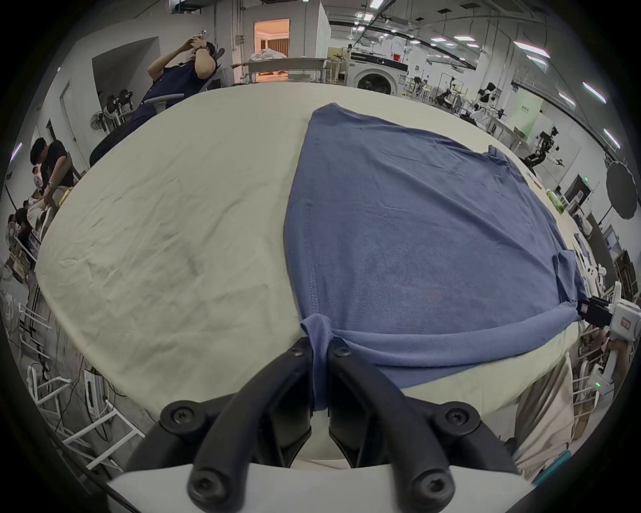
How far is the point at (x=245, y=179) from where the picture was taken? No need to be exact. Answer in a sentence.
The distance from the camera to the point at (x=245, y=179) is 19 centimeters.
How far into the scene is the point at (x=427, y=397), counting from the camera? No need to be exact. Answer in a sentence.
The distance from the camera to the point at (x=427, y=397) is 12 centimeters.
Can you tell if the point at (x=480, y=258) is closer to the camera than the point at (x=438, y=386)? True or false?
false
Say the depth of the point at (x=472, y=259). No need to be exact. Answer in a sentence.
The point at (x=472, y=259) has a depth from the camera of 18 centimeters.
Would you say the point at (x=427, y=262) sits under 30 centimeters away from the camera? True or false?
true
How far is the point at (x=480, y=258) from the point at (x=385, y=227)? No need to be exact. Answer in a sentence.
Measured in 3D, the distance from the point at (x=480, y=258) to the point at (x=385, y=227) is 13 centimeters.
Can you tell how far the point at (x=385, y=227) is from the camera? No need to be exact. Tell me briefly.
The depth at the point at (x=385, y=227) is 18 centimeters.
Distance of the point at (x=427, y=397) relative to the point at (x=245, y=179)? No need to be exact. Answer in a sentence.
The distance separating the point at (x=245, y=179) and the point at (x=427, y=397) is roughly 29 centimeters.
